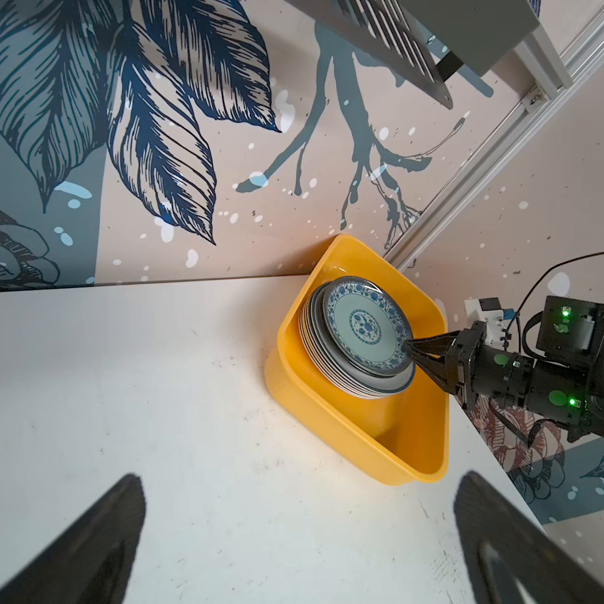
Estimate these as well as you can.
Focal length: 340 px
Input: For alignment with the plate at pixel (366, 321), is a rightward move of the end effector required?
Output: Yep.
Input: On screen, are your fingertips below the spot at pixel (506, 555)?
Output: Nope.
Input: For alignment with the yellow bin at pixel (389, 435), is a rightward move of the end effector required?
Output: Yep.
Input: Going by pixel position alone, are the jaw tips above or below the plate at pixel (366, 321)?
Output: In the photo, the jaw tips are below the plate at pixel (366, 321).
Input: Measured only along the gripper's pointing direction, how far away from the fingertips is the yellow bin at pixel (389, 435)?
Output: 27.7 centimeters more.
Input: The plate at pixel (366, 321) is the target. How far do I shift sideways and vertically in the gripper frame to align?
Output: Move 10.7 centimeters right and 17.5 centimeters down.
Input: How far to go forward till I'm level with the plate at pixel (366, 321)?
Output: I'd say 37.6 centimeters.
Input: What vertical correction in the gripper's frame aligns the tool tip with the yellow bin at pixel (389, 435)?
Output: Move 28.7 centimeters down.
